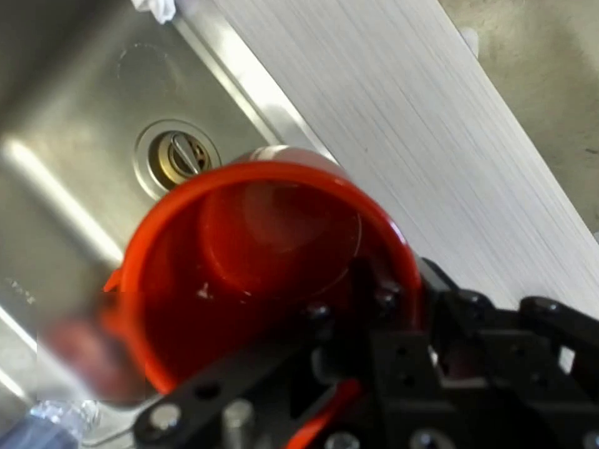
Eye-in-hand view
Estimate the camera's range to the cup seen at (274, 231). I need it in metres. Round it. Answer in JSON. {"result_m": 0.21}
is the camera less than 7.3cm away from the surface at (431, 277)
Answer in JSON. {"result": false}
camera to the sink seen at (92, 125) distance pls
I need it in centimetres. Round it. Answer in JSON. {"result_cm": 57}
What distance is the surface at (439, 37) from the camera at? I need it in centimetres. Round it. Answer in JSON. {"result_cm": 29}
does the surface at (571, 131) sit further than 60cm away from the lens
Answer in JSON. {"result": true}
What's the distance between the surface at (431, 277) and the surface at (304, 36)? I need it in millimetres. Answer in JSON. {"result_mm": 219}
